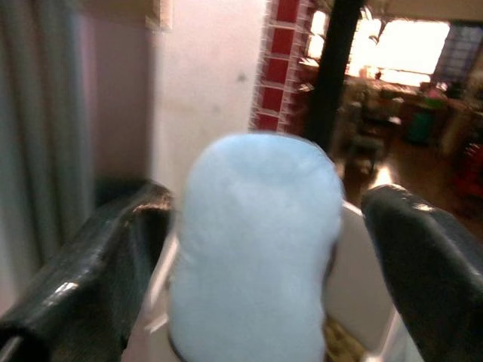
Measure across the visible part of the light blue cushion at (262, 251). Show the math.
Real span ≈ 24.9 cm
Edges: (179, 240), (329, 260)
Apparent span = √((329 - 179)² + (260 - 240)²) = 151 px
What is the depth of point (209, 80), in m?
0.618
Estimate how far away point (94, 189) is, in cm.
8.5
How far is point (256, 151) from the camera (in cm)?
49.1
